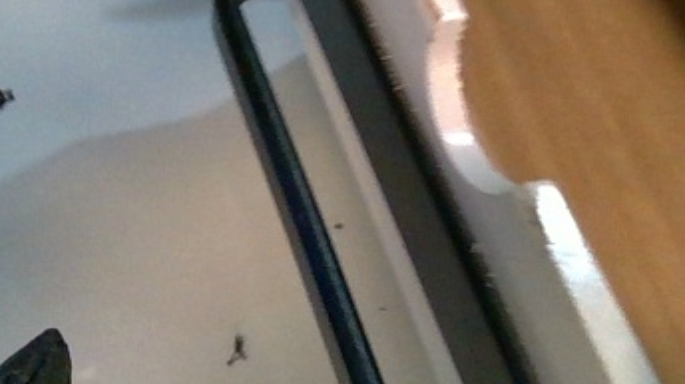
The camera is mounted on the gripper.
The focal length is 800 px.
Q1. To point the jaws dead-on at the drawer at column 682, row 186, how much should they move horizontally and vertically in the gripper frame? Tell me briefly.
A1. It's 101mm right and 53mm down in the gripper's frame.

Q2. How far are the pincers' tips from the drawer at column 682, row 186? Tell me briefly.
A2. Looks like 178mm.

